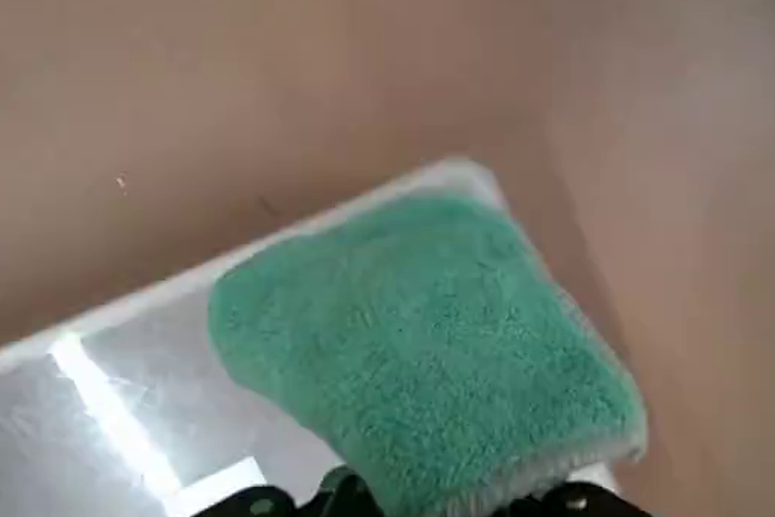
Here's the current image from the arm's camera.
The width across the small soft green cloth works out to 60mm.
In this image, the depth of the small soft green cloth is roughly 116mm.
